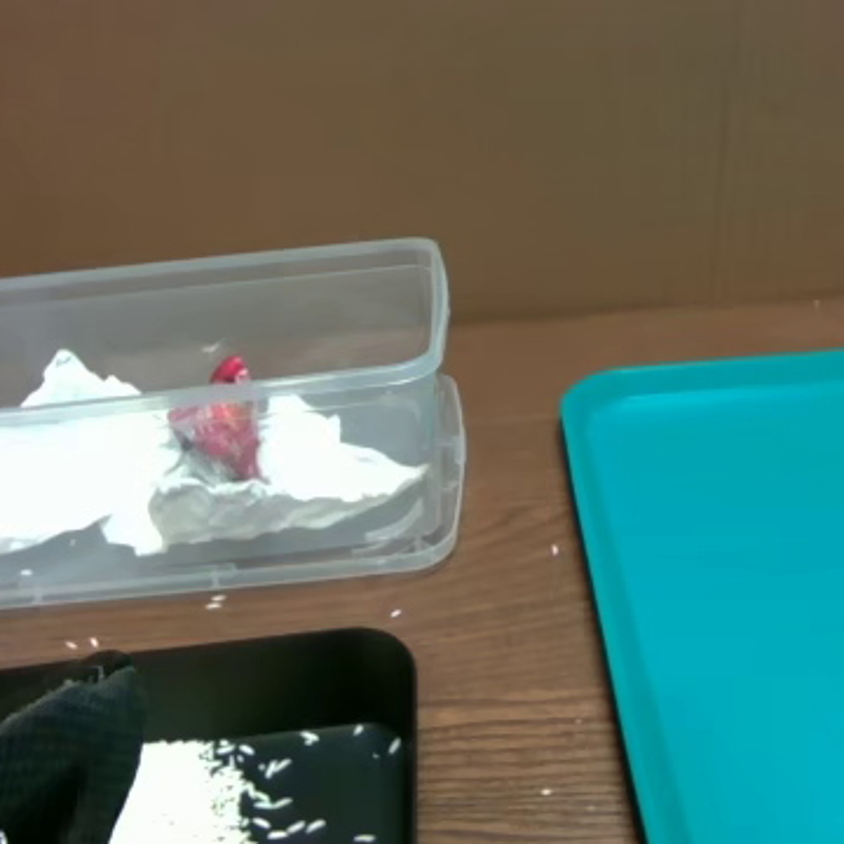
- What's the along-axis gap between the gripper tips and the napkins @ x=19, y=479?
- 22.3 cm
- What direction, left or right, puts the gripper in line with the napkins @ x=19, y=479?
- left
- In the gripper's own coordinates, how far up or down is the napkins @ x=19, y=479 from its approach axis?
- down by 10.0 cm
